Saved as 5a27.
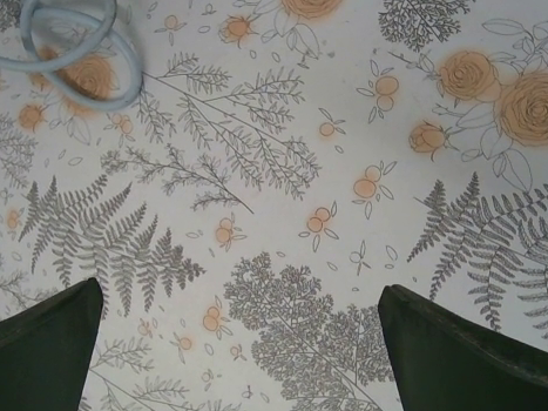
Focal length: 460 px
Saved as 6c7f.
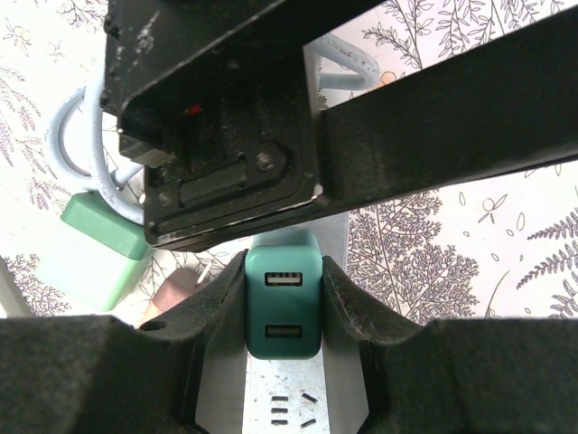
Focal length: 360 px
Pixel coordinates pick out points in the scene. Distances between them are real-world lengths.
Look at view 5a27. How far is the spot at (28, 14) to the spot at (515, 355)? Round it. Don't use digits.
fifteen inches
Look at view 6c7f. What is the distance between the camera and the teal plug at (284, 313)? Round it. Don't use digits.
five inches
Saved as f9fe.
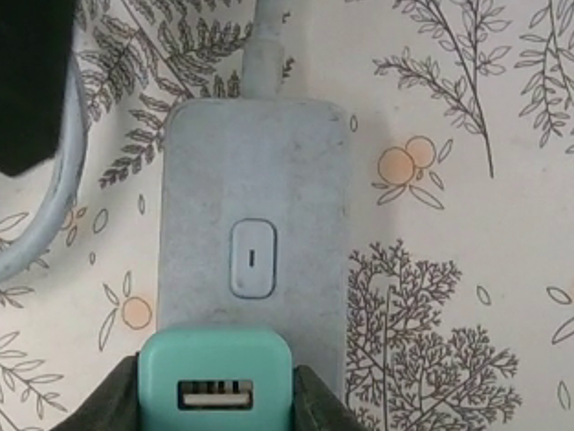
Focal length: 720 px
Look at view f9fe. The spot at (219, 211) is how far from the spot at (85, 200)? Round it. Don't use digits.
two inches
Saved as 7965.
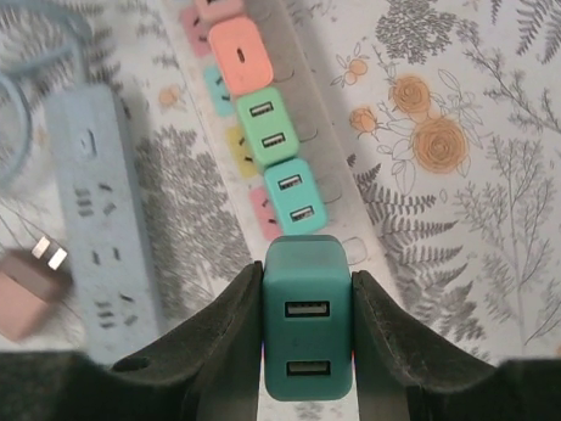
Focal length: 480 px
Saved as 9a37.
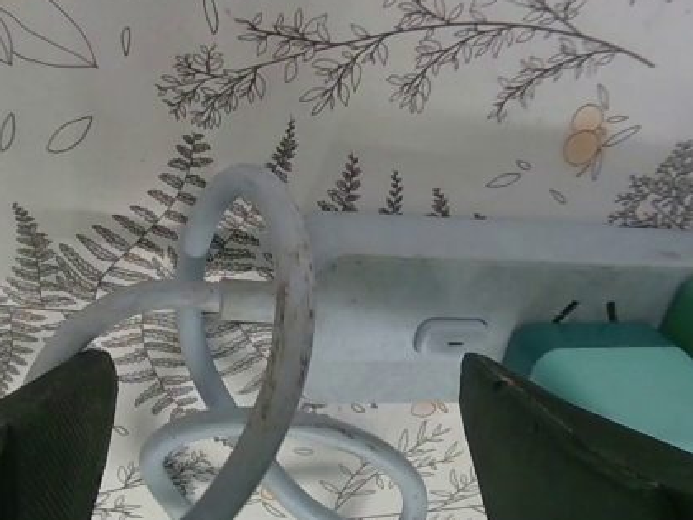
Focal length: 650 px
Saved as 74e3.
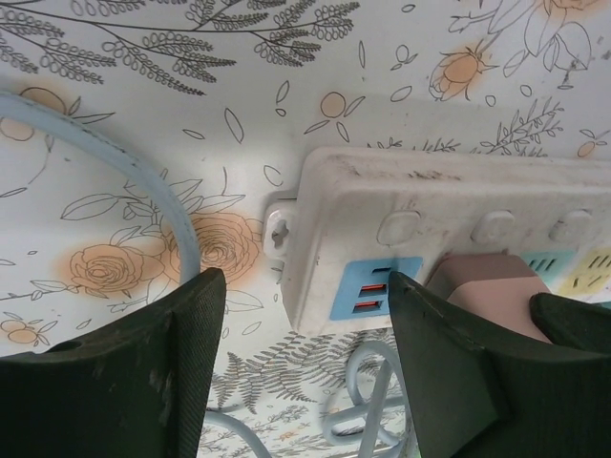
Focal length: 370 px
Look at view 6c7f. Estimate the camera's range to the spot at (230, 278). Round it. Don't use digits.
four inches
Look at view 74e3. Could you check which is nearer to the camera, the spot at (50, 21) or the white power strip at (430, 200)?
the spot at (50, 21)
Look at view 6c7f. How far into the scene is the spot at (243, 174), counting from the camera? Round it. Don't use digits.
three inches
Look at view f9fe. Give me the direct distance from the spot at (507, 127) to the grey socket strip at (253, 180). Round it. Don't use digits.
three inches
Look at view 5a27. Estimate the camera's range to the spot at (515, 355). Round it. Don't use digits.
three inches
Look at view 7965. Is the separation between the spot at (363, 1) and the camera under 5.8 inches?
no
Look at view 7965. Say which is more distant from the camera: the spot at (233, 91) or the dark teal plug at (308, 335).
the spot at (233, 91)
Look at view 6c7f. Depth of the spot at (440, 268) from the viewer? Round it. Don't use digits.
eight inches
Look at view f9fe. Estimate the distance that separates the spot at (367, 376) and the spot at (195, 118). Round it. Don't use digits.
three inches
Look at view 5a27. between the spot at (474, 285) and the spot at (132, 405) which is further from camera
the spot at (132, 405)
